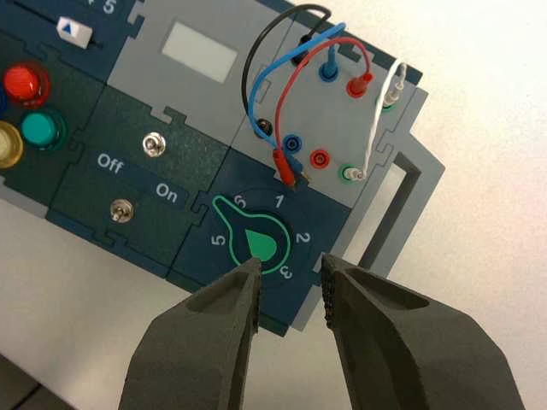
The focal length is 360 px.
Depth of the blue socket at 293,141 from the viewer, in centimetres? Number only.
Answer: 25.8
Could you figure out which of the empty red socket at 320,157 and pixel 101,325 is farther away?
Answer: pixel 101,325
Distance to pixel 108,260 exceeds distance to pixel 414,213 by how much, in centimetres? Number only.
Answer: 8.9
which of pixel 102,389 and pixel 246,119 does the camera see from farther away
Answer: pixel 102,389
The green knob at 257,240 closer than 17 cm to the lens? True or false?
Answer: False
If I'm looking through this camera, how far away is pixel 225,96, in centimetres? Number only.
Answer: 25.8
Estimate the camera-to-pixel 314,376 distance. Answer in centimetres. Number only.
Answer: 36.5
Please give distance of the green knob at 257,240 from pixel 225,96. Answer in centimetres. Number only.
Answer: 10.4
